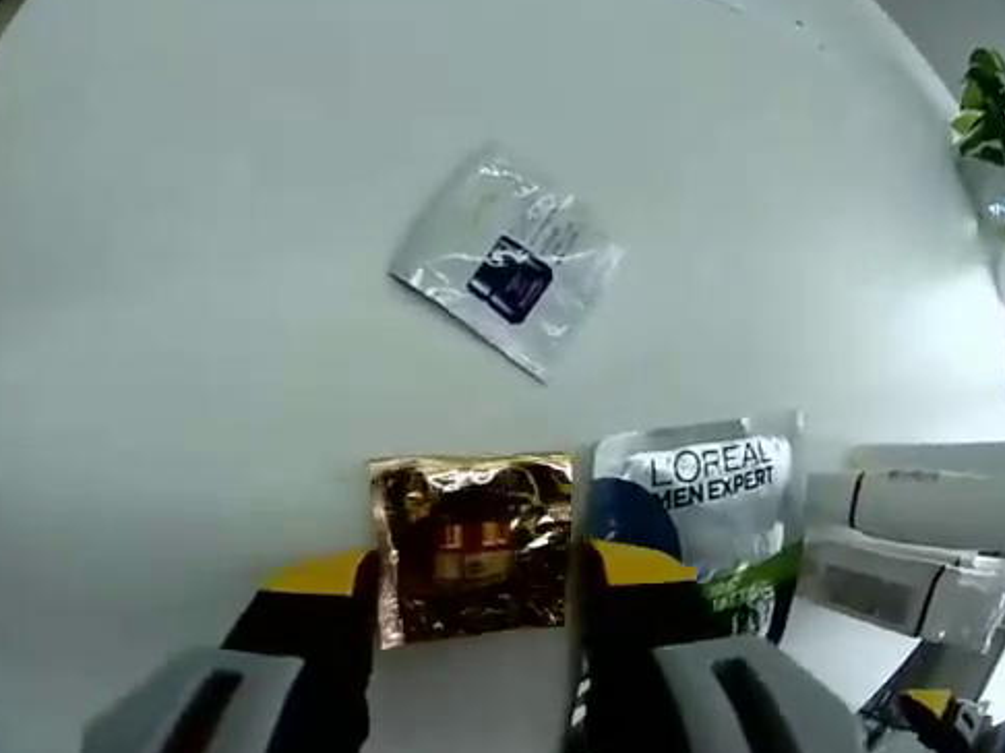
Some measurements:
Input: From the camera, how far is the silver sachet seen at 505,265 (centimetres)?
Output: 14.0 cm
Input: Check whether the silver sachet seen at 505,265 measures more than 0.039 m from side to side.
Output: yes
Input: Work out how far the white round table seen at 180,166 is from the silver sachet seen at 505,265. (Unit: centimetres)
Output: 12.9 cm
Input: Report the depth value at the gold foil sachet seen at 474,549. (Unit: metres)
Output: 0.127 m
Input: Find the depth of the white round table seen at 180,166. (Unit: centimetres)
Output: 13.2 cm
